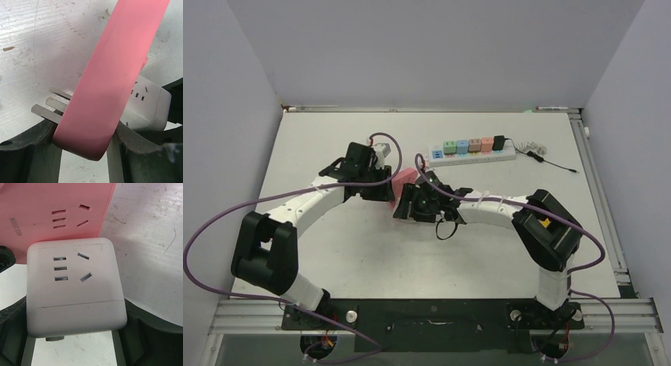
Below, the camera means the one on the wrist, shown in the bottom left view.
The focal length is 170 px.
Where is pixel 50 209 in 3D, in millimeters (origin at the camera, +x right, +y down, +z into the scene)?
(-22, -34, 85)

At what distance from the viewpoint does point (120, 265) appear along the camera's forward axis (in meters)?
0.16

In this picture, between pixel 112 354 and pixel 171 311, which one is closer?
pixel 171 311

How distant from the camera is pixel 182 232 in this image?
5.07 inches

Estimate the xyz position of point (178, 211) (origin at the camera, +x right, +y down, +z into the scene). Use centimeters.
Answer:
(6.4, -4.6, 12.6)

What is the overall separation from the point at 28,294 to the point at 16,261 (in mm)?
41

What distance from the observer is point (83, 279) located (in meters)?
0.10

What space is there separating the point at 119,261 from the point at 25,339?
4.14 inches

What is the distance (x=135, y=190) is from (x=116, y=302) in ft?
0.32

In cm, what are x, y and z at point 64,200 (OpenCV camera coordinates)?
(-1.4, -3.8, 8.3)

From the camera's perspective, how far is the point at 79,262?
0.10m

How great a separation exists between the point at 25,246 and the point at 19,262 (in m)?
0.02

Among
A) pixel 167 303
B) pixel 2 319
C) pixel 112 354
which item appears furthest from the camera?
pixel 112 354

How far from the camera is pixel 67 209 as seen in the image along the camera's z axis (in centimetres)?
9.0

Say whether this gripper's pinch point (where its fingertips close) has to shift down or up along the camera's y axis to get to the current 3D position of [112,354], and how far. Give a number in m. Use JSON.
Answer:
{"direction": "down", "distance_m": 0.077}

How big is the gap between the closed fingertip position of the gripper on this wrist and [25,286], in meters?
0.14

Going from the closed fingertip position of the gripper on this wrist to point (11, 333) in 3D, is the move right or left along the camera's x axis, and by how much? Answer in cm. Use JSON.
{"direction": "left", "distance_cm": 2.4}

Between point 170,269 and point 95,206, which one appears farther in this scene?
point 170,269

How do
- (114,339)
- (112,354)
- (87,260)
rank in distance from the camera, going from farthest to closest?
1. (112,354)
2. (114,339)
3. (87,260)

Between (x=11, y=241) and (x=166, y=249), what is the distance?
0.12m

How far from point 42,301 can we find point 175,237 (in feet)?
0.36

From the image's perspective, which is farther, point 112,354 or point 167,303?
point 112,354

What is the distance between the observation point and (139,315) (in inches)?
3.57

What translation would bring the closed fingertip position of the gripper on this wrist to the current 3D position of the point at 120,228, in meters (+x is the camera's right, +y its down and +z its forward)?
(0.041, -0.059, 0.003)

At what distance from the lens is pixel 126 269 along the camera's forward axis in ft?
0.52

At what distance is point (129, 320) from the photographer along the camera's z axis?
0.09 m

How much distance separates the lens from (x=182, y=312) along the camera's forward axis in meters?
0.14
